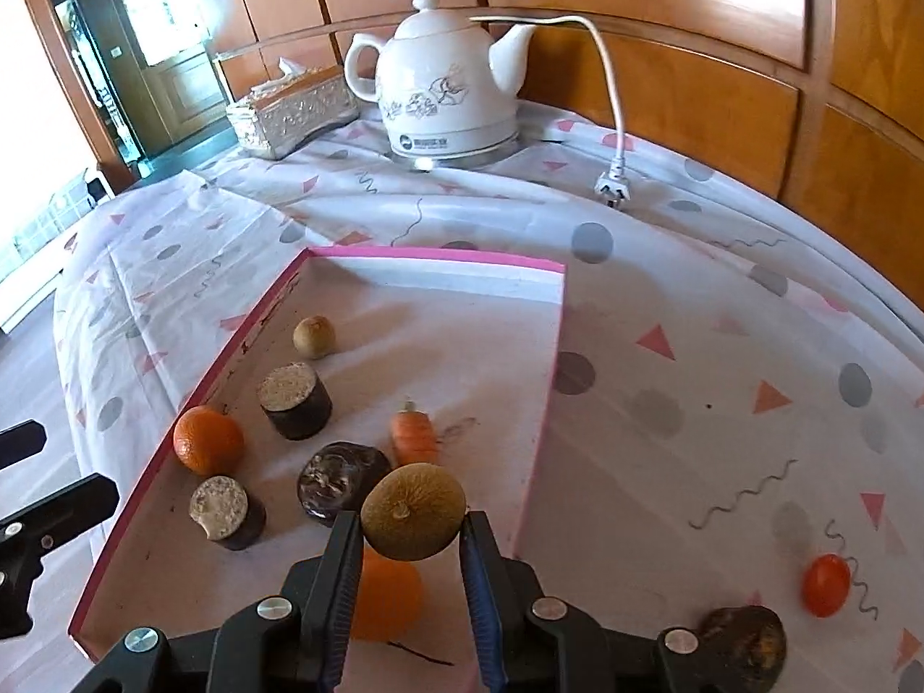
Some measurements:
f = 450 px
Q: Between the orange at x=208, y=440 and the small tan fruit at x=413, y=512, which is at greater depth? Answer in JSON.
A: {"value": "orange"}
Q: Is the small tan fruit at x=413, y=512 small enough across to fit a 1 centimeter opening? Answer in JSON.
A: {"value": false}
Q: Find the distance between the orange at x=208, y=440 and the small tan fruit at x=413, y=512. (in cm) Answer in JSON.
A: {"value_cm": 14.5}
